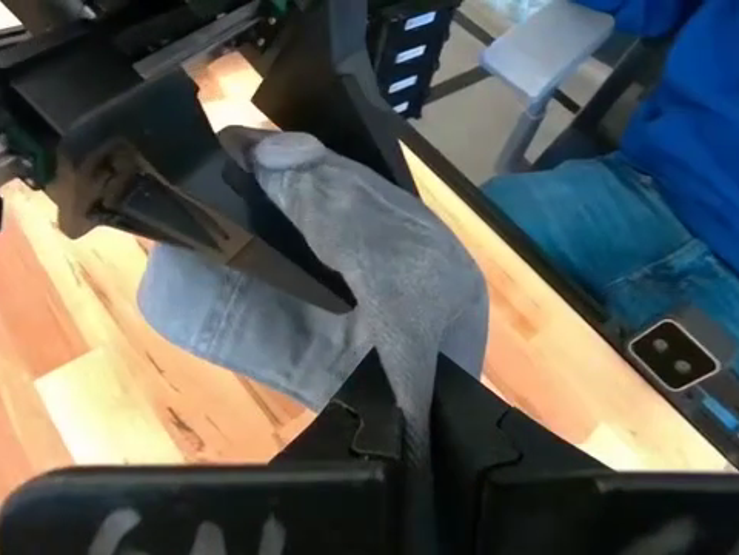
- I want to know how far point column 693, row 417 is from the camera.
- Along the camera's viewing axis, point column 693, row 417 is 33.7 centimeters out.
- Which of point column 735, row 375 and point column 364, row 108 is the camera farther from?
- In terms of distance to the camera, between point column 735, row 375 and point column 364, row 108 the larger belongs to point column 735, row 375.
- Checking: how far is point column 536, row 329 from my camera right now?
- The estimated depth of point column 536, row 329 from the camera is 35.8 centimeters.
- What depth would a depth sensor at the camera report for point column 599, row 239?
- The scene depth at point column 599, row 239 is 65.8 centimeters.
- Point column 638, row 396 is how far from the camera?
- The depth of point column 638, row 396 is 34.3 centimeters.
- How much distance separates the camera from point column 658, row 122?
- Relative to the camera, point column 658, row 122 sits at a depth of 71.2 centimeters.
